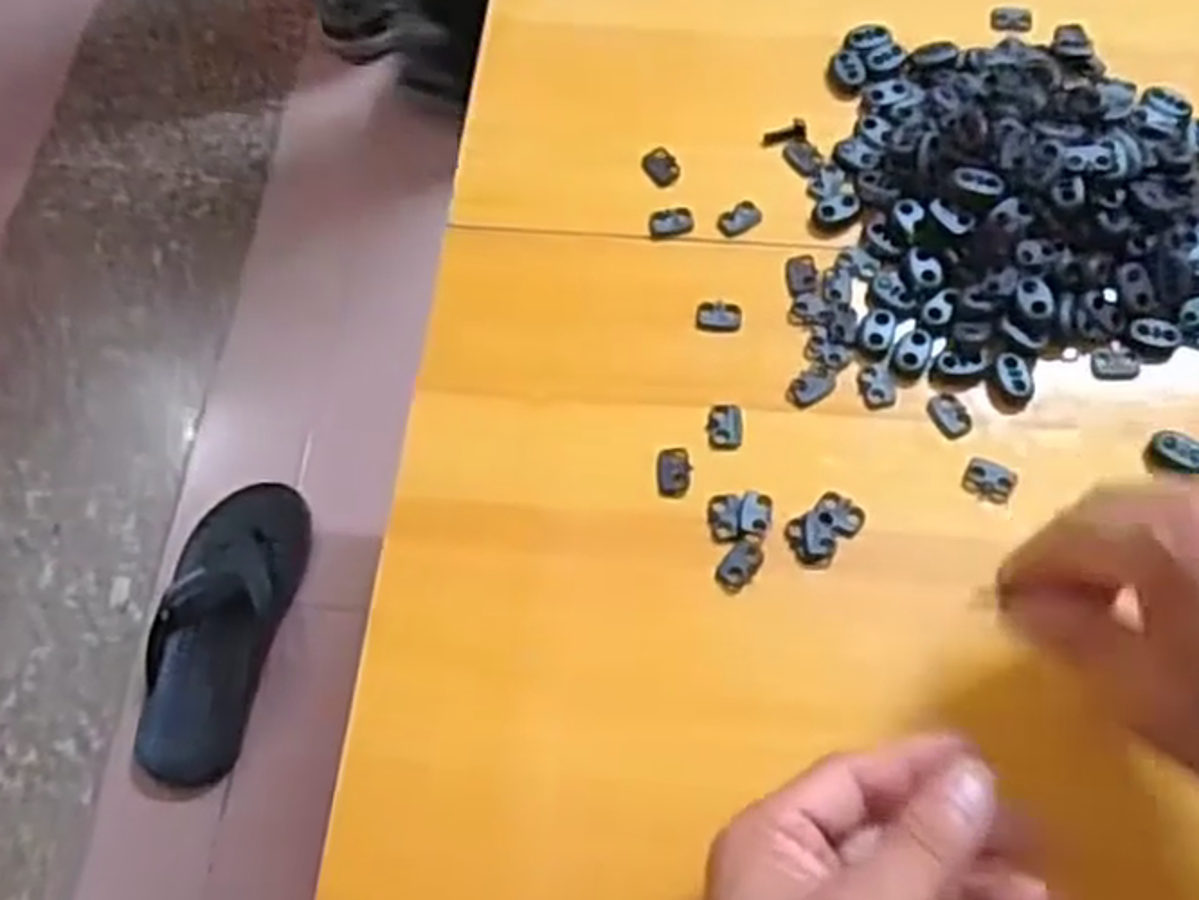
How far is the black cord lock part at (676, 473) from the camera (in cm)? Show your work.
Edges: (674, 448), (674, 498)
True size ~ 1.9 cm
Apparent size = 498 - 448 = 50 px
Focal length ~ 1150 px
Distance = focal length * true size / apparent size = 1150 * 1.9 / 50 = 43.7 cm
